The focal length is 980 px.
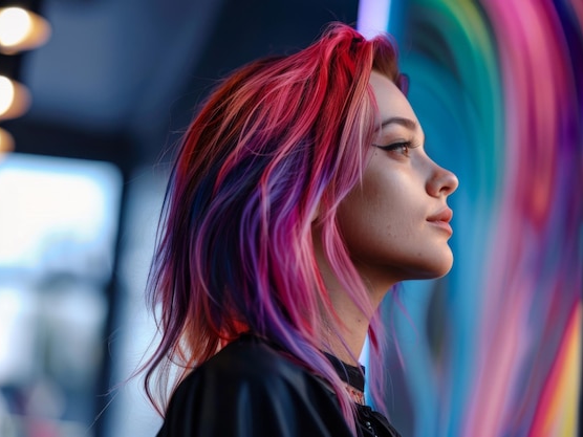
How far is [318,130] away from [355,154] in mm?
62

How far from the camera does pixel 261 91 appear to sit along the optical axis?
4.57 feet

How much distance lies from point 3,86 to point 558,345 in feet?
10.8

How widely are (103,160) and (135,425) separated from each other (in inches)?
93.4

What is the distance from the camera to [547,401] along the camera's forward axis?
1.57 m

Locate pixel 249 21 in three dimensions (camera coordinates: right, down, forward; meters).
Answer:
(-0.14, -0.63, 3.15)

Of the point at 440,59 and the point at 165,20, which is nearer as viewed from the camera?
the point at 440,59

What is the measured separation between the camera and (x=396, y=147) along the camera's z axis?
4.58ft

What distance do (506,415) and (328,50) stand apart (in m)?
0.68

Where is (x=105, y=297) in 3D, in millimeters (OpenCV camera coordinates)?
(-1223, 517, 6430)

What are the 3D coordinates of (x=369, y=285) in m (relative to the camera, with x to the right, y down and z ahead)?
(0.11, 0.09, 1.38)

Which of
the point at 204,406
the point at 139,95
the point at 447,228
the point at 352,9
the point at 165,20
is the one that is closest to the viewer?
the point at 204,406

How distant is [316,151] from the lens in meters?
1.33

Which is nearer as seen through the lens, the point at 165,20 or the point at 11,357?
the point at 165,20

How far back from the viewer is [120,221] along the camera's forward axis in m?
6.33

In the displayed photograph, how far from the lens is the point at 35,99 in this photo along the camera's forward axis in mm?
6261

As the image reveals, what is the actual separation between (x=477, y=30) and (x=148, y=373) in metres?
0.93

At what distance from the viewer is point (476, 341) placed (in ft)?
5.66

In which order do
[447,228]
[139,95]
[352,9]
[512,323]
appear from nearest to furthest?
[447,228], [512,323], [352,9], [139,95]

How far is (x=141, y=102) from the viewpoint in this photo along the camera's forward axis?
5.91 m

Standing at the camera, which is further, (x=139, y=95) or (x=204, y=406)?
(x=139, y=95)

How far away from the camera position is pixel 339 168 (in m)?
1.34

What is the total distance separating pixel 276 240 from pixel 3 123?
17.3ft
